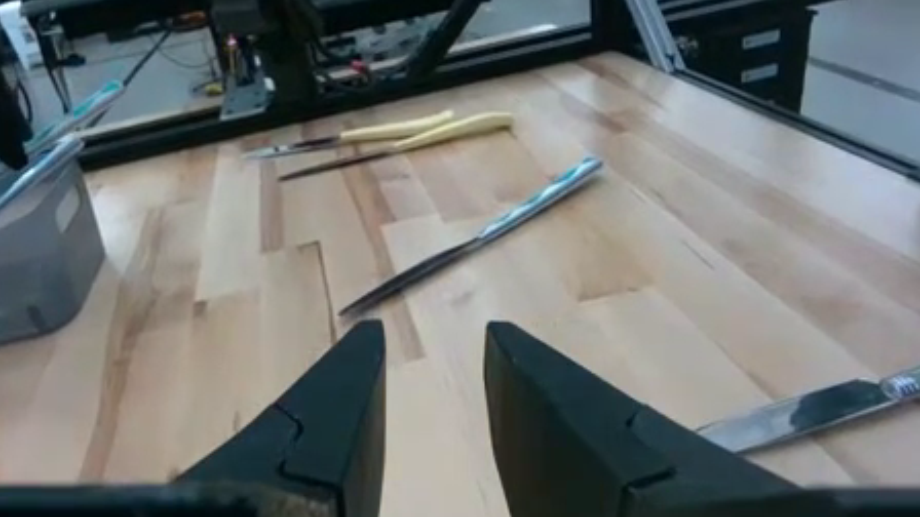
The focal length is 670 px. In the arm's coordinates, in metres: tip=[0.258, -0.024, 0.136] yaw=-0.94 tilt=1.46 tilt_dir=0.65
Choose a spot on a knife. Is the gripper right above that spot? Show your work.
Knife: at (806, 413)
Going straight down, the gripper lands: below the image
Error right in the image ≈ 0.139 m
Error up in the image ≈ 0.116 m
Image right, in the arm's axes = (cos(yaw), sin(yaw)) = (cos(-0.94), sin(-0.94)) = (0.590, -0.808)
Image up, in the arm's axes = (-sin(yaw), cos(yaw)) = (0.808, 0.590)
Move = error right * image right + error up * image up = 0.139 * (0.590, -0.808) + 0.116 * (0.808, 0.590) = (0.176, -0.044) m
New position = tip + move = (0.258, -0.024) + (0.176, -0.044) = (0.434, -0.068) m
Distance to move = sqrt(0.176^2 + (-0.044)^2) = 0.181 m
Lined up (within 0.02 m)? 0.181 >= 0.02, so no
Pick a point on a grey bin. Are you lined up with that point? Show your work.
Grey bin: at (7, 290)
Going straight down, the gripper lands: below the image
Error right in the image ≈ -0.266 m
Error up in the image ≈ 0.267 m
Image right, in the arm's axes = (cos(yaw), sin(yaw)) = (cos(-0.94), sin(-0.94)) = (0.590, -0.808)
Image up, in the arm's axes = (-sin(yaw), cos(yaw)) = (0.808, 0.590)
Move = error right * image right + error up * image up = -0.266 * (0.590, -0.808) + 0.267 * (0.808, 0.590) = (0.059, 0.372) m
New position = tip + move = (0.258, -0.024) + (0.059, 0.372) = (0.317, 0.348) m
Distance to move = sqrt(0.059^2 + 0.372^2) = 0.377 m
Lined up (within 0.02 m)? 0.377 >= 0.02, so no
